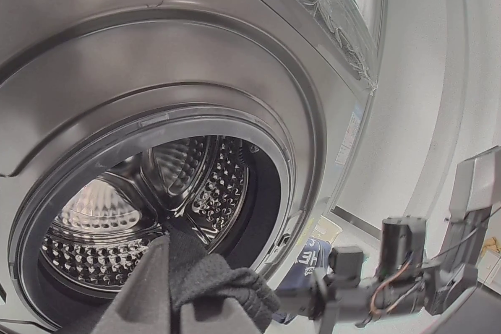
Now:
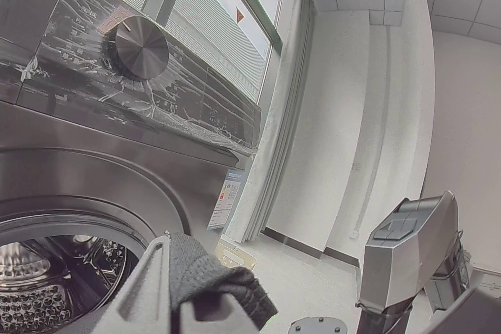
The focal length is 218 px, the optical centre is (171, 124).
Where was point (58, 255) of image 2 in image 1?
[151, 205]
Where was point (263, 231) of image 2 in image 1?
[333, 210]
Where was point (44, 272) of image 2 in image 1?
[134, 225]
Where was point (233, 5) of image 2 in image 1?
out of view
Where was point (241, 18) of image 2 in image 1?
out of view
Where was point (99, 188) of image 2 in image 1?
[267, 85]
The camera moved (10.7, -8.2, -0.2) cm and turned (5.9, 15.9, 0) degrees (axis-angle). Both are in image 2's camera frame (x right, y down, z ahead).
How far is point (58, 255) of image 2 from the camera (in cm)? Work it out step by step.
Same point in image 1: (151, 205)
Lens distortion: too large to triangulate
Depth ≈ 46.8 cm
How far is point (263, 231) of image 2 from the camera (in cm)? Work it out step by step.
Same point in image 1: (333, 210)
Lens distortion: too large to triangulate
Depth ≈ 211.9 cm
